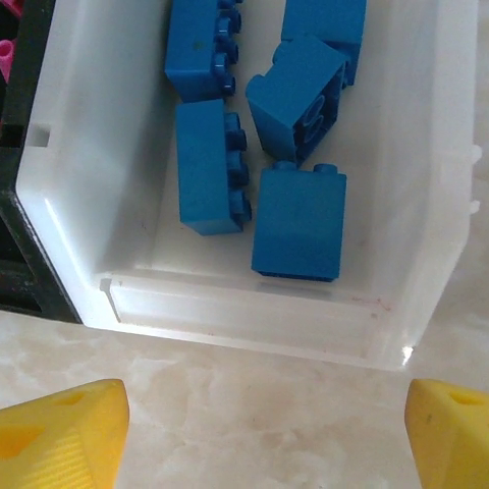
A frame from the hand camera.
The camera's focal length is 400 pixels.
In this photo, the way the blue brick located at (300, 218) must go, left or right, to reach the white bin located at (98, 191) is left.
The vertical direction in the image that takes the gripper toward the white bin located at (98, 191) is up.
